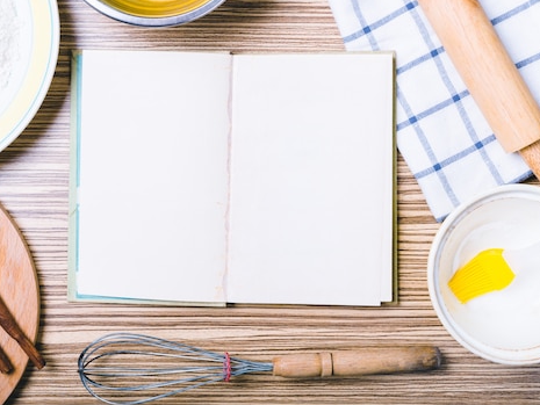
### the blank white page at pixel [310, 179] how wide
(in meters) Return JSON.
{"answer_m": 0.130}

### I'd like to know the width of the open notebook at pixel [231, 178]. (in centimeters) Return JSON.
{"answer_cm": 26.2}

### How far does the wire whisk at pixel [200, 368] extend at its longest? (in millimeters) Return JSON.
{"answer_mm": 299}

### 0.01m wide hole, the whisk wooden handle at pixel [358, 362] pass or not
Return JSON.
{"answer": false}

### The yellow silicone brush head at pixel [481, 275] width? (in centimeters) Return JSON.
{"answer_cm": 2.9}

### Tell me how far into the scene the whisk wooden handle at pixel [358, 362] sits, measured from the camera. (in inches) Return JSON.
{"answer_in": 30.8}

